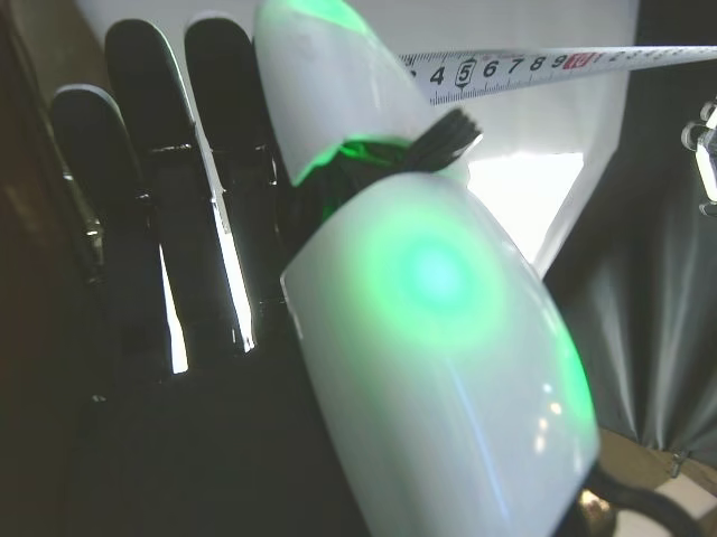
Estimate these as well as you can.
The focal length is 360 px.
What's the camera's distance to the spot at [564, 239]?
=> 76.1 cm
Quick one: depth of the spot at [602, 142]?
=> 64.7 cm
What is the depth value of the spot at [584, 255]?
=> 80.1 cm
